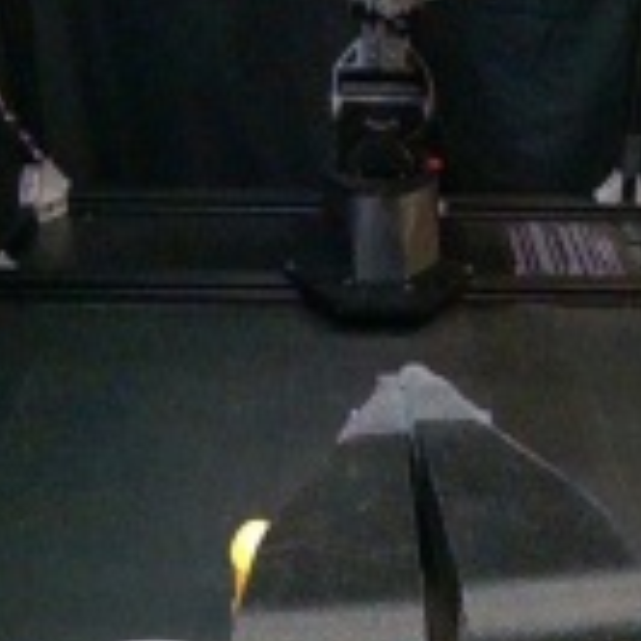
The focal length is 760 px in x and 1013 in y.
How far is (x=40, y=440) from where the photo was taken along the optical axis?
2.313ft

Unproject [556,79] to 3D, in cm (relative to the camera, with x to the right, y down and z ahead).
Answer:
(31.6, -24.1, 97.3)

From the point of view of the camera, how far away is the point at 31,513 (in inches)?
25.05

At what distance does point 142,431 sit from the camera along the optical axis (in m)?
0.70

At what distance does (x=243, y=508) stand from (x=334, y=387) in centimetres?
14.0

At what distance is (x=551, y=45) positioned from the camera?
95.8 cm

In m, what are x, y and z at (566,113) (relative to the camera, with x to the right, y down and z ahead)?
(0.333, -0.210, 0.987)

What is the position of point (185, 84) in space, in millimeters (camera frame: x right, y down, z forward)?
(-182, -240, 1026)

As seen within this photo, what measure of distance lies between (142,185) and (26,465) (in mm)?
469

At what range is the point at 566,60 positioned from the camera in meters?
0.96

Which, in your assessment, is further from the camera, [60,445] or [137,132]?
[137,132]

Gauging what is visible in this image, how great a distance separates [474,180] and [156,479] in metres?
0.57

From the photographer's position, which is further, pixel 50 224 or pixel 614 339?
pixel 50 224

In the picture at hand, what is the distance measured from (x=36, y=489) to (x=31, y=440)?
60 mm

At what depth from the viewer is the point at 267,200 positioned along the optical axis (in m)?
1.01

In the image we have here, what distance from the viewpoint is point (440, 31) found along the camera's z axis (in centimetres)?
96.5

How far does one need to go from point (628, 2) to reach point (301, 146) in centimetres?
45.7

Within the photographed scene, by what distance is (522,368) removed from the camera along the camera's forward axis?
732 millimetres

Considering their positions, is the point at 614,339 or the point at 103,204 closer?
the point at 614,339

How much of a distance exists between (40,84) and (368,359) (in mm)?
556

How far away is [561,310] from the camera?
2.620 ft
